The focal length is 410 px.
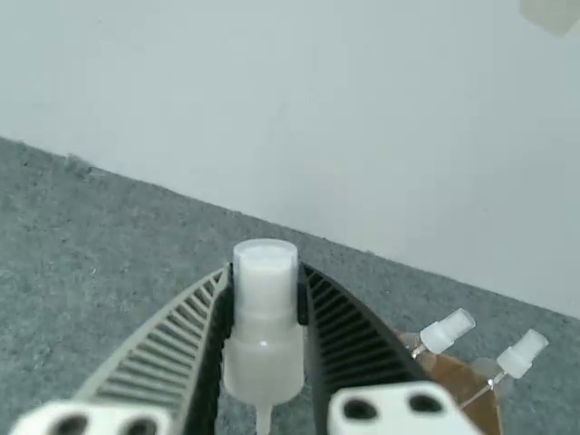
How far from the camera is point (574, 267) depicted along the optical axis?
540mm

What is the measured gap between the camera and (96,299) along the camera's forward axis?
0.367 m

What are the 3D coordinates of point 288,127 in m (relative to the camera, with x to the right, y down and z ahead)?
(0.000, -0.104, 0.455)

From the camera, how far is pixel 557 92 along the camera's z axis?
419 mm

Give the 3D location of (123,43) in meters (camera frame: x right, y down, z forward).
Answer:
(-0.168, -0.180, 0.417)

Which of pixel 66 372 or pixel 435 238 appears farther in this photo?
pixel 435 238

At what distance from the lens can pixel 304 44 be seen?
0.408 m

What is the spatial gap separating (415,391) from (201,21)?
16.16 inches

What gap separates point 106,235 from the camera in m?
0.419

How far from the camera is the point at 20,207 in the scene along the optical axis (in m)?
0.408

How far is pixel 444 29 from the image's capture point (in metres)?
0.393

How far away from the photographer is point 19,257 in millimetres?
370

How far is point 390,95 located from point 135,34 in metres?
0.266

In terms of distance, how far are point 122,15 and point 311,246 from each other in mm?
323

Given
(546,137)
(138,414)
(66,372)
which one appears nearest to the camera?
(138,414)

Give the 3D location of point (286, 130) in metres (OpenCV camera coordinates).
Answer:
(-0.002, -0.101, 0.457)

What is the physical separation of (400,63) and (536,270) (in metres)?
0.340

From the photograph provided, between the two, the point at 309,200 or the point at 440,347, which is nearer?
the point at 440,347

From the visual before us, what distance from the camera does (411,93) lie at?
0.428m

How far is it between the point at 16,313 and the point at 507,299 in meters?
0.582

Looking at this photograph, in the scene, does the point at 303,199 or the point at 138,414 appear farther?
the point at 303,199

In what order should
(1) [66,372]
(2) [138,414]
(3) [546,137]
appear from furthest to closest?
(3) [546,137]
(1) [66,372]
(2) [138,414]

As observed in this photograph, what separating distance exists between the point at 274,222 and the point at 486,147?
261 mm
